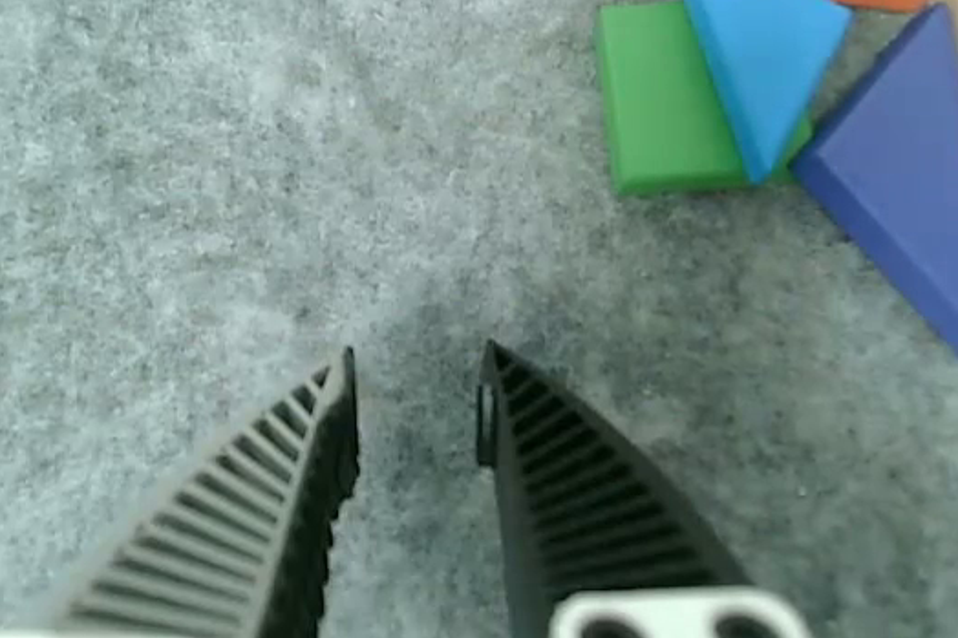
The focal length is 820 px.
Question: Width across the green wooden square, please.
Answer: Maybe 0.7 inches.

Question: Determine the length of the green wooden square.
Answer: 1.3 inches or so.

